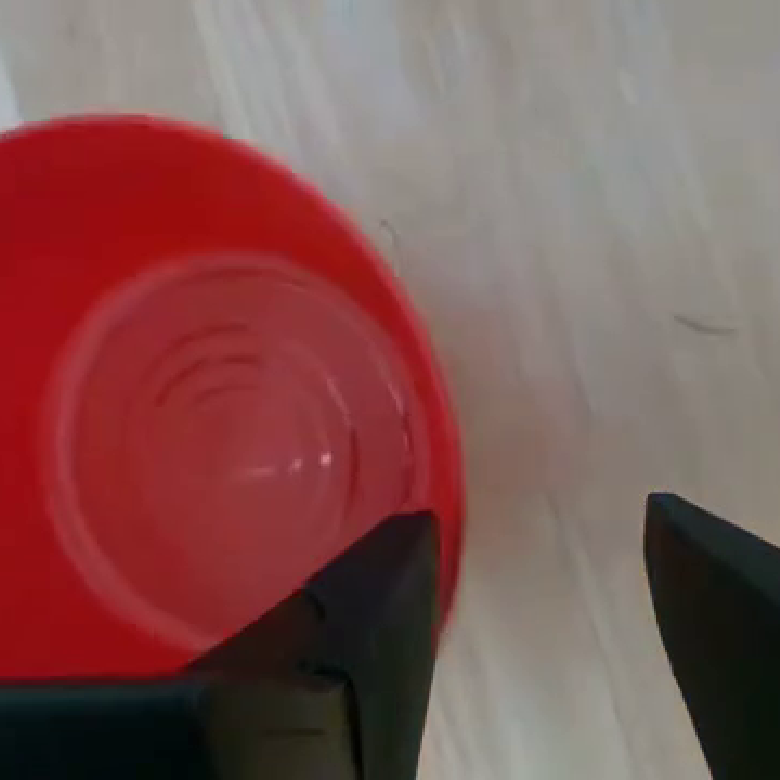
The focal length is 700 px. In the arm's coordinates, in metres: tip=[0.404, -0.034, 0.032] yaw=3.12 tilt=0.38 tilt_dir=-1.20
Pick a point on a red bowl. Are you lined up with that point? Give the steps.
Red bowl: at (126, 410)
Spot straight below the gripper: (548, 488)
Gap right in the image: about -0.091 m
Gap up in the image: about 0.017 m
Image right, in the arm's axes = (cos(yaw), sin(yaw)) = (cos(3.12), sin(3.12)) = (-1.000, 0.022)
Image up, in the arm's axes = (-sin(yaw), cos(yaw)) = (-0.022, -1.000)
Move = gap right * image right + gap up * image up = -0.091 * (-1.000, 0.022) + 0.017 * (-0.022, -1.000) = (0.091, -0.019) m
Target = tip + move = (0.404, -0.034) + (0.091, -0.019) = (0.495, -0.053) m
Distance to move = sqrt(0.091^2 + (-0.019)^2) = 0.093 m
Lined up (within 0.02 m)? 0.093 >= 0.02, so no
